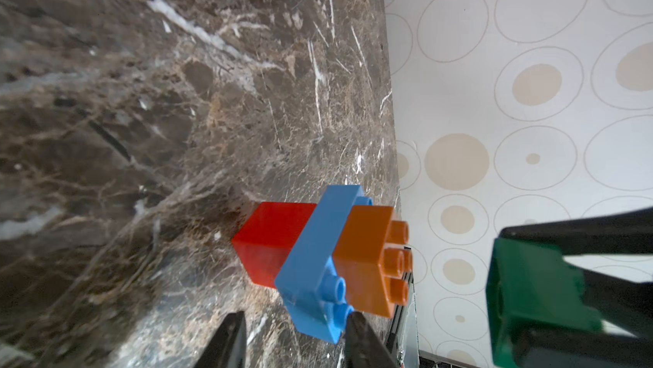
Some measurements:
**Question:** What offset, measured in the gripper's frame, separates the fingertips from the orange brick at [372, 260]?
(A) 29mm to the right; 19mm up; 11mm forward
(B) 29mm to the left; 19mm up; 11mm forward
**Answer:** (A) 29mm to the right; 19mm up; 11mm forward

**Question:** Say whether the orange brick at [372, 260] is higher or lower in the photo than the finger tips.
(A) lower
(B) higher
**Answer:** (B) higher

